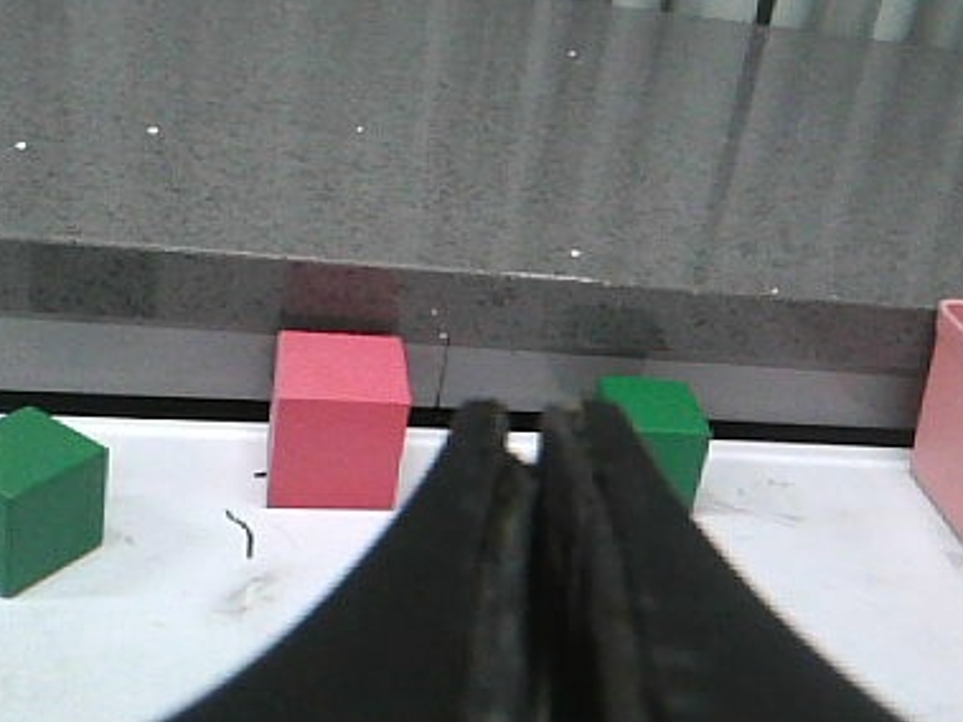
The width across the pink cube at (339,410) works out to 2.3 in.
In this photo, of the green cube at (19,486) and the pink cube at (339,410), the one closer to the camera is the green cube.
